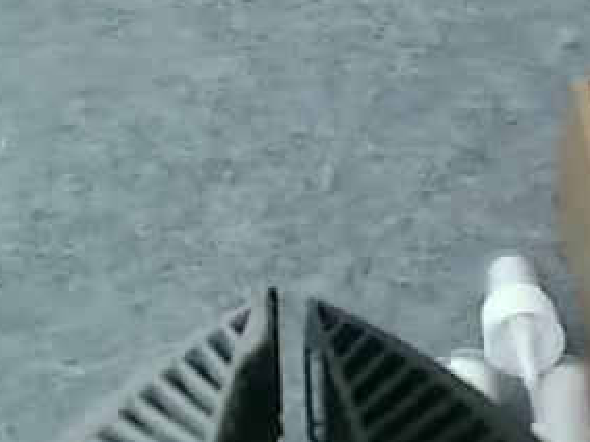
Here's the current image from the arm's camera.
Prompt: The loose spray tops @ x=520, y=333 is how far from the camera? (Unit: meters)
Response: around 0.293 m

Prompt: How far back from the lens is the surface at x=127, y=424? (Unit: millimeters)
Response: around 103 mm

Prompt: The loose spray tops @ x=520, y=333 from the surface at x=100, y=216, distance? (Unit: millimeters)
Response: around 186 mm

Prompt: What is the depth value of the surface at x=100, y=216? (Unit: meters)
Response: around 0.396 m

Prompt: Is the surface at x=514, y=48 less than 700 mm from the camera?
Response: yes

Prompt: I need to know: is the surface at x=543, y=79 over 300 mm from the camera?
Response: yes

